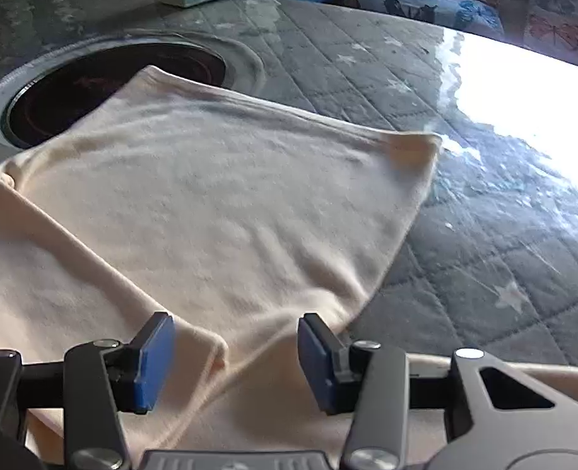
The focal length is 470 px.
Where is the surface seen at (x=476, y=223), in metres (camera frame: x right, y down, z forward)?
(0.124, -0.006, 0.291)

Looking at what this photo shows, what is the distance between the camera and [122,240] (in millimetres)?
267

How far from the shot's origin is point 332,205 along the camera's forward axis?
29.5cm

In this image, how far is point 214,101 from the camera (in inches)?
15.37

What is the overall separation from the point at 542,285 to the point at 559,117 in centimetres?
24.3

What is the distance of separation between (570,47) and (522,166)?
1459mm

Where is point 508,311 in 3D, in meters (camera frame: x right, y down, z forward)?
(0.124, 0.044, 0.240)

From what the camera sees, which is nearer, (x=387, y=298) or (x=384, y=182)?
(x=387, y=298)

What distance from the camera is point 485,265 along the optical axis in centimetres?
26.5

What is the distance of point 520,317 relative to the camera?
237 millimetres

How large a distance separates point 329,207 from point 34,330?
0.187m

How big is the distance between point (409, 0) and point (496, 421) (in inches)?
67.32

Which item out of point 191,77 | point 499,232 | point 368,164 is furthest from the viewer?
point 191,77

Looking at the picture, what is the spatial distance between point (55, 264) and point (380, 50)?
1.371ft

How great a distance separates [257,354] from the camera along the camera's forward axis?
20.9 centimetres

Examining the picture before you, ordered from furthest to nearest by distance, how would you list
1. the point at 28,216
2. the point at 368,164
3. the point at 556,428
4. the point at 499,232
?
the point at 368,164 > the point at 499,232 > the point at 28,216 > the point at 556,428

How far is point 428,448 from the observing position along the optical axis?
157 mm

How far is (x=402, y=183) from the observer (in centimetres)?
31.5

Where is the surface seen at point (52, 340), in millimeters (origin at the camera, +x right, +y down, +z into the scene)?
(-113, 53, 202)

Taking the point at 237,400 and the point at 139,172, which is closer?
the point at 237,400

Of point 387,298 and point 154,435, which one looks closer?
point 154,435

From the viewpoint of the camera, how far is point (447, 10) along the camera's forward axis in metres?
1.451

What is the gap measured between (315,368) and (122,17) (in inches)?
25.38
